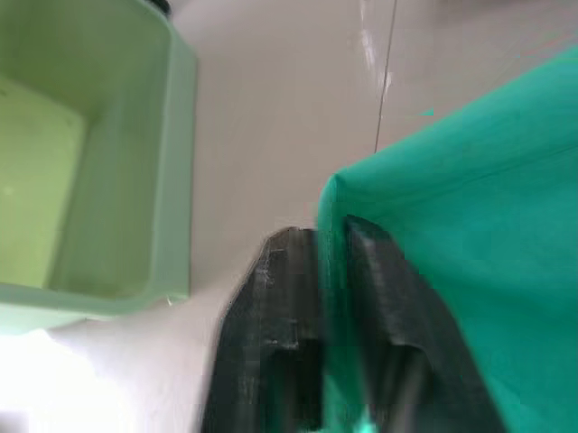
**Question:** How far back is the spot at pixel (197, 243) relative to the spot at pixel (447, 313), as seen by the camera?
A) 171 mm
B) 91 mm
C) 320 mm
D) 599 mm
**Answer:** A

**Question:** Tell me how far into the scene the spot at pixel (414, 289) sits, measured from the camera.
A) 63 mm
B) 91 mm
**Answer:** A

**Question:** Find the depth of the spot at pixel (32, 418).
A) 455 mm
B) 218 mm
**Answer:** B

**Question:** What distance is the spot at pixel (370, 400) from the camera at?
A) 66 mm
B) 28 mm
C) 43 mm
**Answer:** A

